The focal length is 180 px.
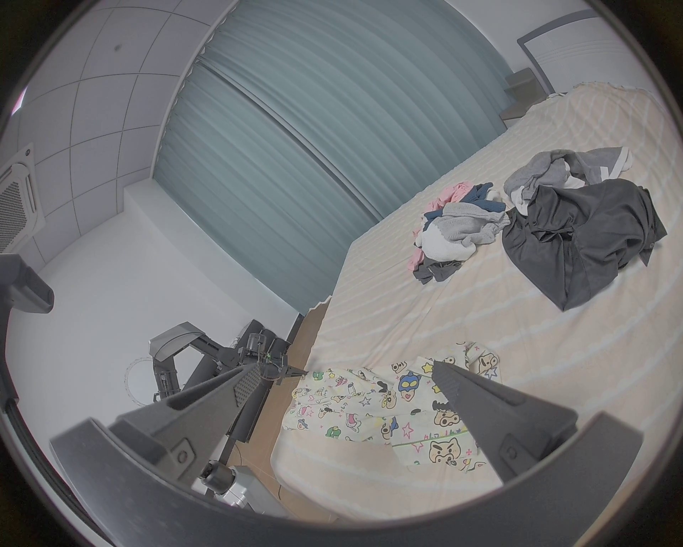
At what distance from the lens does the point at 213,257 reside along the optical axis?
1.923 meters

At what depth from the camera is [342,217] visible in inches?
64.20

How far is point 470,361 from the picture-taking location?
0.240 metres

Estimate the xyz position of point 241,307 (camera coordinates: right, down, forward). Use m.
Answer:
(-1.166, 0.390, 1.966)

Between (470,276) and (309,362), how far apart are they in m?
0.664

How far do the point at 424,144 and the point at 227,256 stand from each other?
2.375 metres

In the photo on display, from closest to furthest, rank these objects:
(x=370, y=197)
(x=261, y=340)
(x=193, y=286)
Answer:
(x=261, y=340)
(x=370, y=197)
(x=193, y=286)

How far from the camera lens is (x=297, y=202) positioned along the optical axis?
5.302ft

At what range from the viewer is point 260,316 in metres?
2.085

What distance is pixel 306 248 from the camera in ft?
6.248

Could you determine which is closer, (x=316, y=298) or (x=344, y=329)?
(x=344, y=329)

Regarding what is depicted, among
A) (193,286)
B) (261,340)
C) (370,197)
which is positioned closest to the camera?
(261,340)

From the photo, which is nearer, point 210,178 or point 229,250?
point 210,178

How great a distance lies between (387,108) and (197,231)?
2.370m

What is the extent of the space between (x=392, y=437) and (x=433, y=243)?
1.554 ft

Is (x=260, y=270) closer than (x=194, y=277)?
No

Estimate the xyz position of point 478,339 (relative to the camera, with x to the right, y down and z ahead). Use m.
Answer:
(0.266, 0.127, 0.295)

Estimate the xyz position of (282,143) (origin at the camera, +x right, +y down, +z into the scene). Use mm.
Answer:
(-496, -1091, 1304)

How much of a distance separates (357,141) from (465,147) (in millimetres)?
850

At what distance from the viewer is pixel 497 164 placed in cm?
60.5

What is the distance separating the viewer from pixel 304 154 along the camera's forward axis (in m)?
1.343

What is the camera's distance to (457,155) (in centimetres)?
112.8

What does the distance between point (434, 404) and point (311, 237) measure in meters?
1.745
